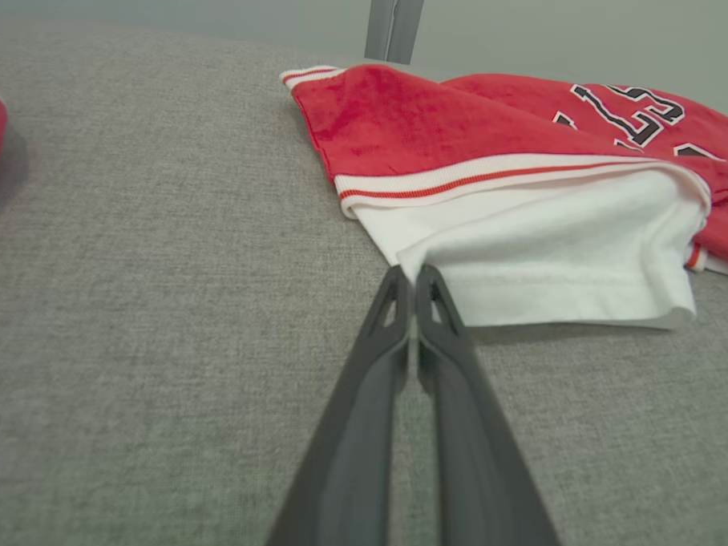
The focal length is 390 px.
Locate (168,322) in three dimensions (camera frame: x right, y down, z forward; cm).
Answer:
(-5.6, 1.4, 11.9)

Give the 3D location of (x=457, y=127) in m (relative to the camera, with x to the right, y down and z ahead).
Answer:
(0.042, -0.066, 0.172)

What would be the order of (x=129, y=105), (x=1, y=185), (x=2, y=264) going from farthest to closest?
(x=129, y=105)
(x=1, y=185)
(x=2, y=264)

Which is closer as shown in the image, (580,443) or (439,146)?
(580,443)

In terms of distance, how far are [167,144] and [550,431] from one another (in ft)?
0.593

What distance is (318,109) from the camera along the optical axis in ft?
0.574

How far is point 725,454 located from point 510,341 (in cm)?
7.6

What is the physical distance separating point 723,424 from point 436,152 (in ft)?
0.479

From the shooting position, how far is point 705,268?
16.5 cm

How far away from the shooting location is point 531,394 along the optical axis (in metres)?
0.118

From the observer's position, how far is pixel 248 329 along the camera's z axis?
0.120 m

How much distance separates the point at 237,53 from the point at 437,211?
0.640ft

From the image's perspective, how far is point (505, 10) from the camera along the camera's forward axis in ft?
1.823

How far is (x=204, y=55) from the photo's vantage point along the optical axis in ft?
0.808

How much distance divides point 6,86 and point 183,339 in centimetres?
17.7

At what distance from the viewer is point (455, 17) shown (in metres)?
0.560

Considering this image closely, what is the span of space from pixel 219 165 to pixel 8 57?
0.157 meters

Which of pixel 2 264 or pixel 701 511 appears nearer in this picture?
pixel 701 511

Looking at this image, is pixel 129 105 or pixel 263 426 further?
pixel 129 105

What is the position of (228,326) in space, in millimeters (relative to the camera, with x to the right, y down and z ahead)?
(-39, 16, 120)

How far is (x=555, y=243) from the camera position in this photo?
0.412 ft

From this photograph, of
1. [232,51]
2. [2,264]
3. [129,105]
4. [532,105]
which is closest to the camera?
[2,264]

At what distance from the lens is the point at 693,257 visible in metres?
0.161
